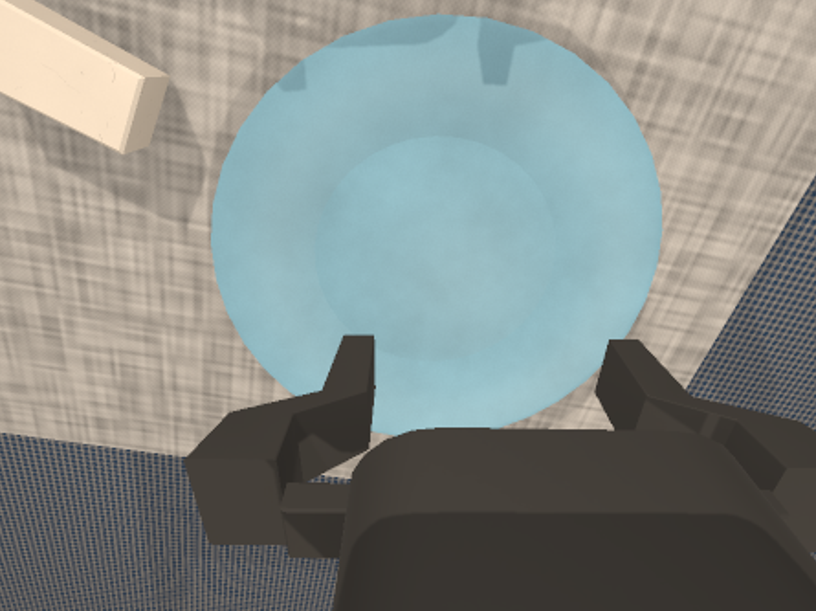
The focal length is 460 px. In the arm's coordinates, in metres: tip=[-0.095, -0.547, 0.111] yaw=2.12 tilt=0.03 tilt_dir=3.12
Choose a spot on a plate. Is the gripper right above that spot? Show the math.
Plate: pixel (439, 221)
Spot straight below the gripper: (446, 220)
Gap right in the picture ≈ -0.004 m
Gap up in the picture ≈ 0.000 m
Picture right, in the arm's axes = (cos(yaw), sin(yaw)) = (cos(2.12), sin(2.12)) = (-0.522, 0.853)
Picture up, in the arm's axes = (-sin(yaw), cos(yaw)) = (-0.853, -0.522)
Move = gap right * picture right + gap up * picture up = -0.004 * (-0.522, 0.853) + 0.000 * (-0.853, -0.522) = (0.002, -0.003) m
Goal = tip + move = (-0.095, -0.547) + (0.002, -0.003) = (-0.093, -0.550) m
Distance to move = sqrt(0.002^2 + (-0.003)^2) = 0.004 m
Lined up (within 0.02 m)? 0.004 < 0.02, so yes
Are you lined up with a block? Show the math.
Block: pixel (55, 66)
Spot straight below the gripper: (446, 220)
Gap right in the picture ≈ -0.163 m
Gap up in the picture ≈ 0.068 m
Picture right, in the arm's axes = (cos(yaw), sin(yaw)) = (cos(2.12), sin(2.12)) = (-0.522, 0.853)
Picture up, in the arm's axes = (-sin(yaw), cos(yaw)) = (-0.853, -0.522)
Move = gap right * picture right + gap up * picture up = -0.163 * (-0.522, 0.853) + 0.068 * (-0.853, -0.522) = (0.027, -0.175) m
Goal = tip + move = (-0.095, -0.547) + (0.027, -0.175) = (-0.068, -0.722) m
Distance to move = sqrt(0.027^2 + (-0.175)^2) = 0.177 m
Lined up (within 0.02 m)? 0.177 >= 0.02, so no
